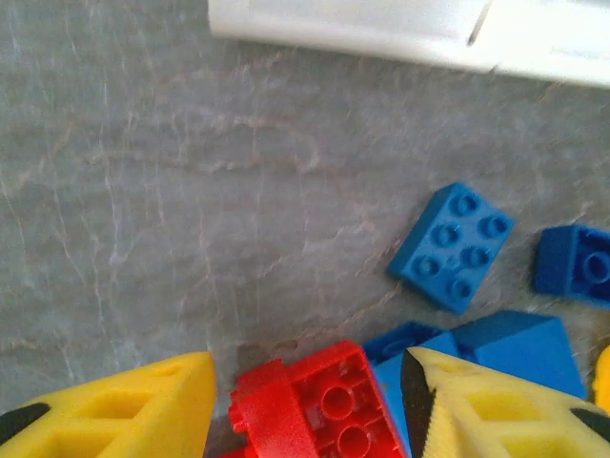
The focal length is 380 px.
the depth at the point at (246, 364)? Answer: 158mm
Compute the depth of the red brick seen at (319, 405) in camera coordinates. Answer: 139mm
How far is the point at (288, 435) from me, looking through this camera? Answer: 127mm
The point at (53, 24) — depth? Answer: 161mm
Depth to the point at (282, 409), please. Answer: 128mm
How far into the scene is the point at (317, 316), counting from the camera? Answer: 164mm
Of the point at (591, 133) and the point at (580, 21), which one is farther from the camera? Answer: the point at (591, 133)
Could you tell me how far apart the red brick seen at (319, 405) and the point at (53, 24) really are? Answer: 194mm
